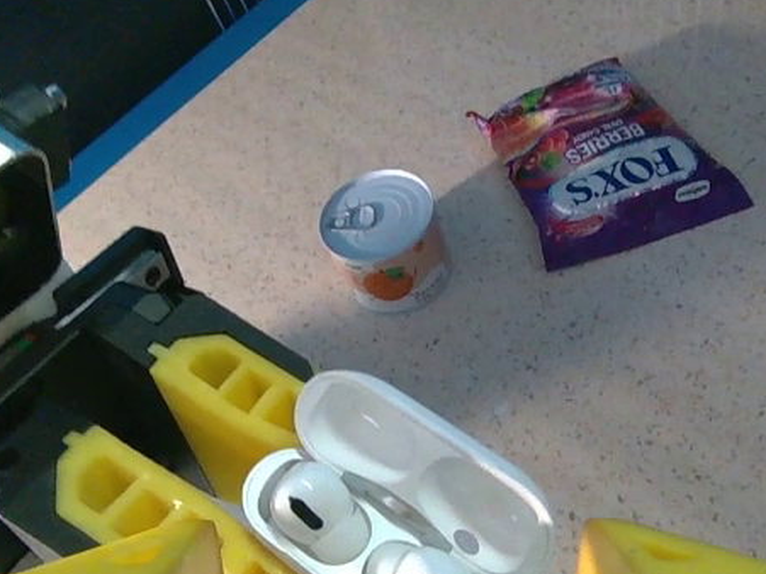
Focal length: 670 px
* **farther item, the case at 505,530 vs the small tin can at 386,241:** small tin can
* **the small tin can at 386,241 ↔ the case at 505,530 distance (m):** 0.29
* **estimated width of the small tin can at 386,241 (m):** 0.07
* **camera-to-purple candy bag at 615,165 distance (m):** 0.43
